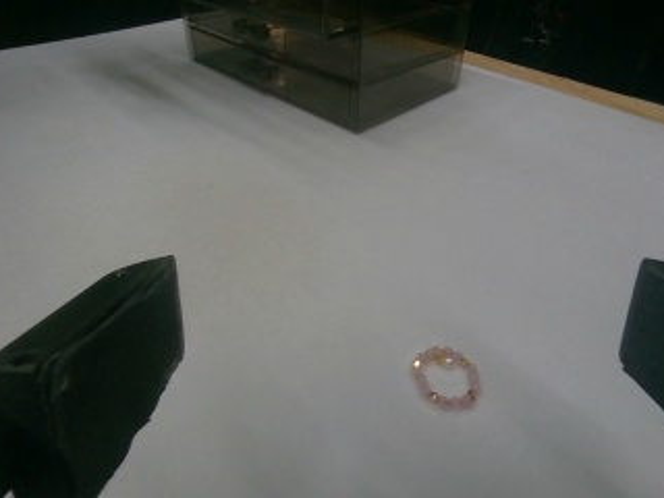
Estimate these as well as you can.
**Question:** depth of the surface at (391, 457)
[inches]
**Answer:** around 6.0 inches

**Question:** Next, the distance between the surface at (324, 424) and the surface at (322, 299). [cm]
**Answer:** around 6.1 centimeters

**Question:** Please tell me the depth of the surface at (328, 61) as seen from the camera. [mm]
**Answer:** around 319 millimeters

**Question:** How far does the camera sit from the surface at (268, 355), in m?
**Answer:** around 0.185 meters

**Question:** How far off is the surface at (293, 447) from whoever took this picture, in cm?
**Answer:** around 15.5 centimeters

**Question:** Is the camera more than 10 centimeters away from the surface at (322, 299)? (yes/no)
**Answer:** yes

